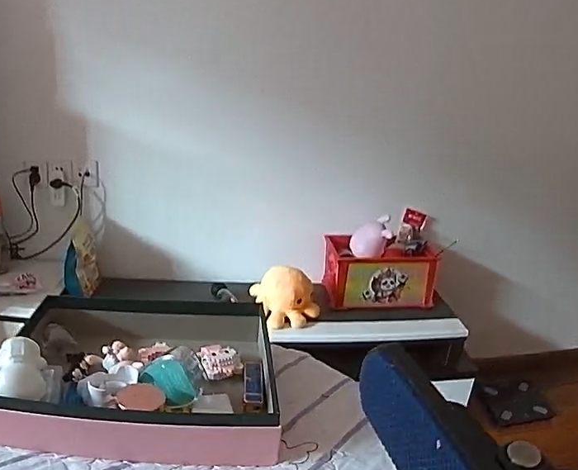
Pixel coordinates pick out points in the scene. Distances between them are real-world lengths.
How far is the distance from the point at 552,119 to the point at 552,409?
0.984 meters

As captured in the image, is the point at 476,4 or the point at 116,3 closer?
the point at 116,3

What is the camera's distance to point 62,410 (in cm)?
38.4

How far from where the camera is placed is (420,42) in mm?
1493

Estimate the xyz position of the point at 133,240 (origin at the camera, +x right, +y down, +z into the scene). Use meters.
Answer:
(-0.486, 0.020, 1.546)

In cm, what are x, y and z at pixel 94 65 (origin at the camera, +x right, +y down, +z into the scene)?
(-56.9, -51.4, 139.3)

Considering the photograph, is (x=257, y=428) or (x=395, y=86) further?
(x=395, y=86)

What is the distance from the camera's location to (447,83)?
153.4cm

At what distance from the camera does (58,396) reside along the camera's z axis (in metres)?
0.428

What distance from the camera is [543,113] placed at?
1598 mm

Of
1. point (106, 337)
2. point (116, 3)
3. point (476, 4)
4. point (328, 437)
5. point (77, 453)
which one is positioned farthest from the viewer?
point (476, 4)

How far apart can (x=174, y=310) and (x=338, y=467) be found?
29.2 cm

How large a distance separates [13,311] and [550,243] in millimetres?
1788

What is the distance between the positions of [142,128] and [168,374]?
115.6 centimetres

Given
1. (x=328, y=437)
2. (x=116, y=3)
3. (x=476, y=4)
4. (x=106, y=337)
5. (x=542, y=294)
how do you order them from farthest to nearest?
(x=542, y=294), (x=476, y=4), (x=116, y=3), (x=106, y=337), (x=328, y=437)

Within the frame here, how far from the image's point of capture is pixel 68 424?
0.386m

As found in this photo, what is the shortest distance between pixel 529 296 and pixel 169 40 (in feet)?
5.051

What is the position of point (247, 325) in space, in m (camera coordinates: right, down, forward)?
(-0.049, 0.112, 0.626)

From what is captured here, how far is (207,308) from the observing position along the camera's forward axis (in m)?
0.615

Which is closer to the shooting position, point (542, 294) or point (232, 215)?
point (232, 215)

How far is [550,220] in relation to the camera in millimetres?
1696

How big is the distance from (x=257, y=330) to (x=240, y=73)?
1.019 metres

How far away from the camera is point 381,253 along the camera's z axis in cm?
147.1
